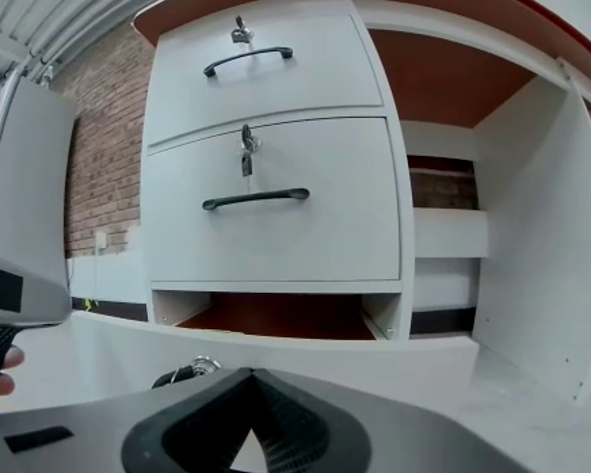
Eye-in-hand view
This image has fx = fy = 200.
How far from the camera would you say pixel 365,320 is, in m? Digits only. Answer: 0.29
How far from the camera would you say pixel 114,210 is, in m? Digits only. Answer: 0.86
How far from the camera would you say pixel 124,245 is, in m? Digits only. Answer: 0.84
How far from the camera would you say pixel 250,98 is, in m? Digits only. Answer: 0.23
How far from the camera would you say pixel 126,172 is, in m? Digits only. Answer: 0.87
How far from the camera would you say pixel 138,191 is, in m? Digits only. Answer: 0.86
